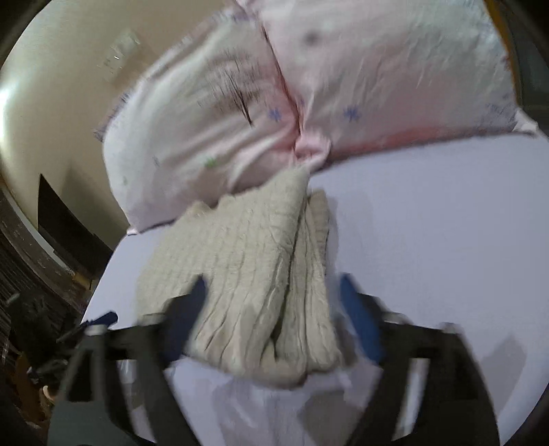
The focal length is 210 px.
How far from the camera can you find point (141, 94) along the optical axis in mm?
288

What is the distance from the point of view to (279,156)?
29.0cm

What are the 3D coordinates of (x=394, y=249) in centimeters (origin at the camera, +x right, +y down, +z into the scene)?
(10.1, 2.4, 15.2)

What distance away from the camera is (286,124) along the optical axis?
11.21 inches

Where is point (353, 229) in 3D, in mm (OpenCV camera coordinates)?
(77, 8, 189)

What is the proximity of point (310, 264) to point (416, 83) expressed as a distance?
0.770 ft

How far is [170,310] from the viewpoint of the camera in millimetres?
79

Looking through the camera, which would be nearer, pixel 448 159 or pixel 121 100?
pixel 448 159

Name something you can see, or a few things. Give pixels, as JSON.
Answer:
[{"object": "beige wall", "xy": [69, 102]}]

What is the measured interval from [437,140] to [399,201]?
0.129 metres

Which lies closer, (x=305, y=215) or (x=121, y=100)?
(x=305, y=215)

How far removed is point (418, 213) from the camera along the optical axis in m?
0.161

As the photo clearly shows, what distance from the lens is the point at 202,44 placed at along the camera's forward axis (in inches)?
9.23

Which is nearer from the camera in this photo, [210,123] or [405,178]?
[405,178]

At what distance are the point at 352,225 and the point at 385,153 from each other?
130 mm

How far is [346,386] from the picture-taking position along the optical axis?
0.322ft

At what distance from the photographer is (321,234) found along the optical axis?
0.581ft

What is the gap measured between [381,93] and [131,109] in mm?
424
